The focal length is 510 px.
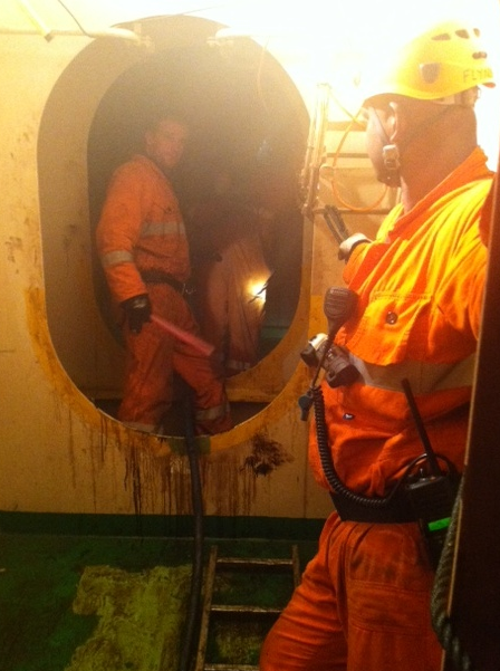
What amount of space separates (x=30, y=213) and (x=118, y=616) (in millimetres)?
2107

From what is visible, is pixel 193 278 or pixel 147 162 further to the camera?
pixel 193 278

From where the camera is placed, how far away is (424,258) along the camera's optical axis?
1399 millimetres

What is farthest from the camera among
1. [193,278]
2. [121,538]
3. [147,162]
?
[193,278]

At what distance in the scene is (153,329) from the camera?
3503 millimetres

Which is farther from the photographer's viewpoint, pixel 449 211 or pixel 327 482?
pixel 327 482

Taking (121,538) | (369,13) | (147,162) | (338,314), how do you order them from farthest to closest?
(147,162), (121,538), (369,13), (338,314)

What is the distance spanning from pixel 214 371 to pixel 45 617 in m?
1.90

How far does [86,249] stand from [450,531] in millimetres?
3606

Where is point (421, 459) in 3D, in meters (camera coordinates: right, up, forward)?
(0.49, -0.35, 1.45)

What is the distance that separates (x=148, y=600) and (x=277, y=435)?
1.08 m

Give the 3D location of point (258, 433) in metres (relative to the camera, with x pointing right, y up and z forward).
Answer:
(0.05, -0.57, 2.95)

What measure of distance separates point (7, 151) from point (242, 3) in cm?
139

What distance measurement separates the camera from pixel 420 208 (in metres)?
1.51

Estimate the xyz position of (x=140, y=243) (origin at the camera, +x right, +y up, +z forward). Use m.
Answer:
(-0.79, 0.66, 3.68)

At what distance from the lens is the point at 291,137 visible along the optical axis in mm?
4761

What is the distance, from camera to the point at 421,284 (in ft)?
4.57

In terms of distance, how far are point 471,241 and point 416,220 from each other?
27cm

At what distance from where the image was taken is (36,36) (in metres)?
2.53

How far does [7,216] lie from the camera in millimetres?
2716

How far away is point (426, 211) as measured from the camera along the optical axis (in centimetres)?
149

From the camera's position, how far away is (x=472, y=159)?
1505 mm

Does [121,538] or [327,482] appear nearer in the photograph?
[327,482]
